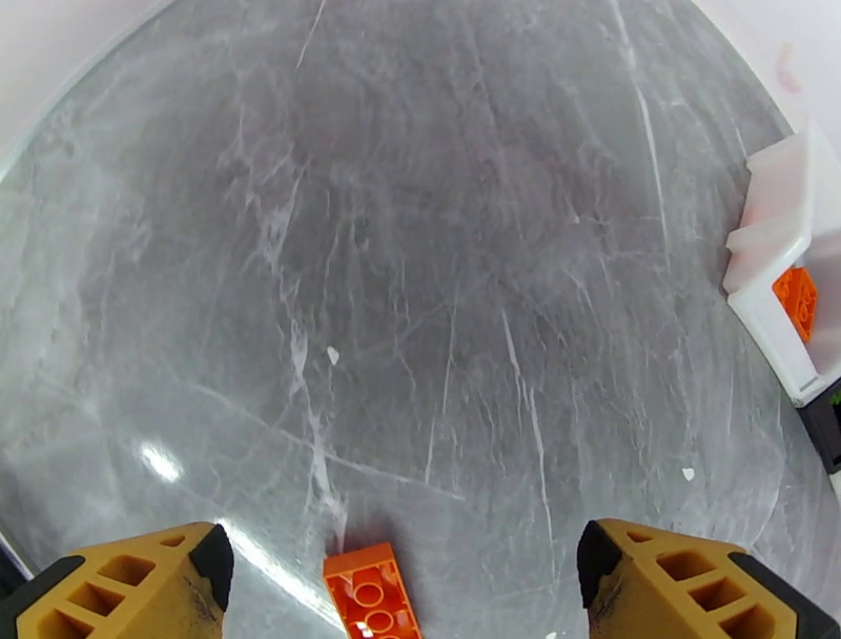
Lateral offset, tool tip to the orange brick?
1.9 cm left
The orange brick is how far from the camera?
About 16.4 cm
